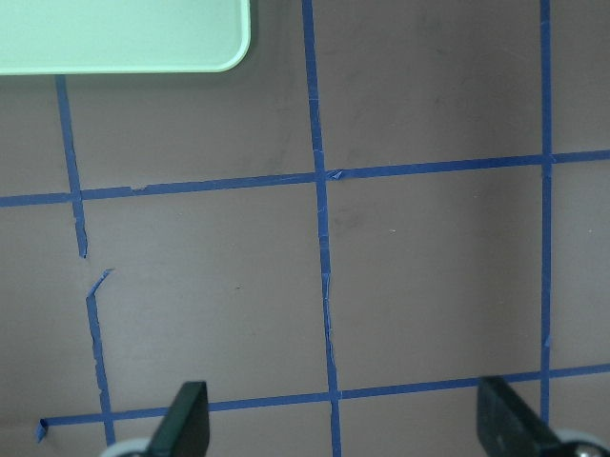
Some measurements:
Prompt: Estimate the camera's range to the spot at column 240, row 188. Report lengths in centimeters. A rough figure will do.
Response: 45 centimeters.

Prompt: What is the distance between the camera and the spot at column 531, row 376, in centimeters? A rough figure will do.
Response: 49 centimeters.

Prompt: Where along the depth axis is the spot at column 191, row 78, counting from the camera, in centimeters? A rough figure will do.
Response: 43 centimeters.

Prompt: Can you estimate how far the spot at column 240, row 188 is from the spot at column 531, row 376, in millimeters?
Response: 380 millimeters.

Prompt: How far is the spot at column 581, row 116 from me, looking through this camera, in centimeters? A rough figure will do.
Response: 45 centimeters.

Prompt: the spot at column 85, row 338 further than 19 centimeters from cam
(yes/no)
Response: Yes.

